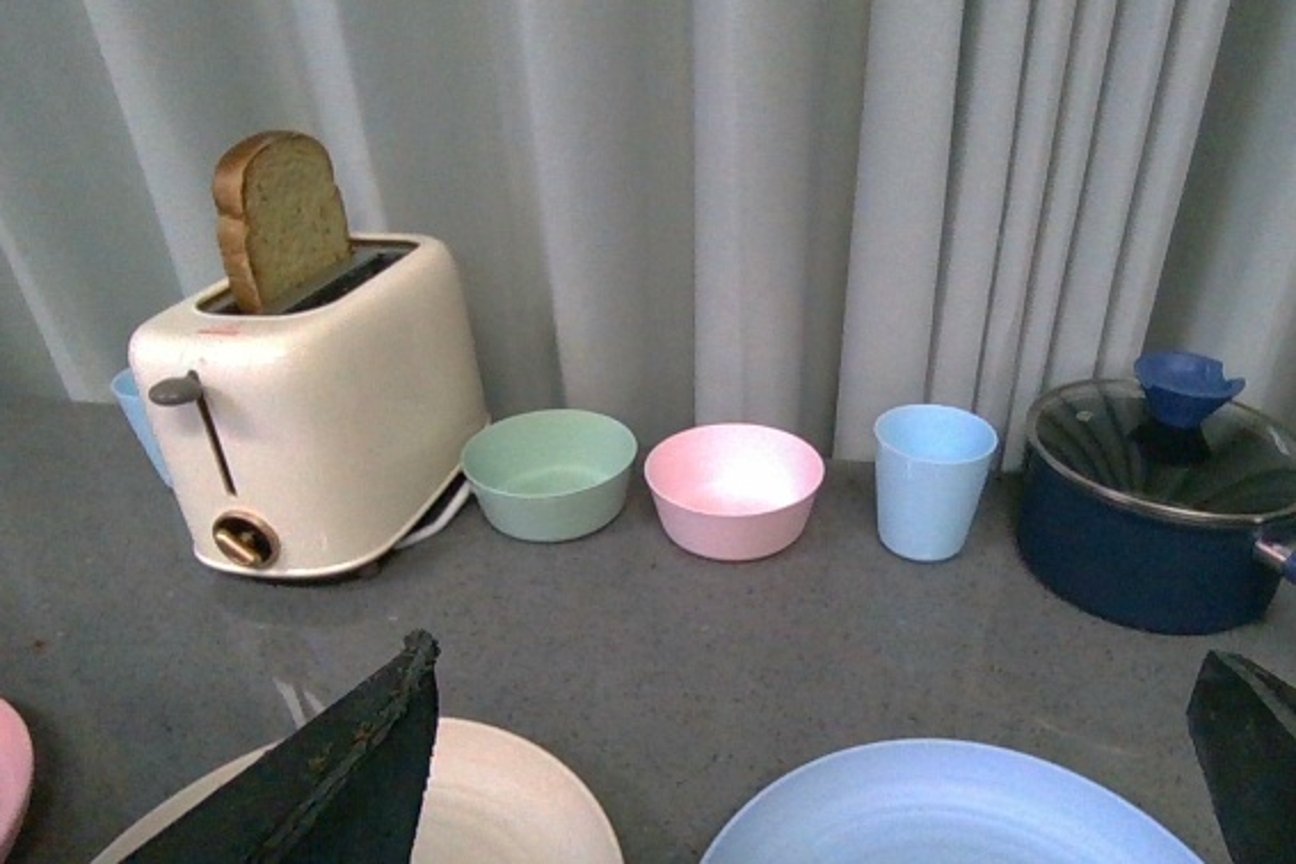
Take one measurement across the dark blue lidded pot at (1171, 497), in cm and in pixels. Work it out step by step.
True size ≈ 13.9 cm
Opposite edges: (1240, 380), (1240, 625)
Size in pixels = 625 - 380 = 245 px
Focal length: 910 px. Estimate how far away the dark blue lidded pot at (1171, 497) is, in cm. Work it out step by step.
Distance = focal length · true size / size in pixels = 910 · 13.9 / 245 = 51.6 cm
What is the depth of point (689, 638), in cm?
51.6
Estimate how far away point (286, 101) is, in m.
0.631
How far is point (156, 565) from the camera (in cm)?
56.9
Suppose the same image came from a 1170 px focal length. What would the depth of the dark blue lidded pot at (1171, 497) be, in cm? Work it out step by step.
Distance = focal length · true size / size in pixels = 1170 · 13.9 / 245 = 66.4 cm
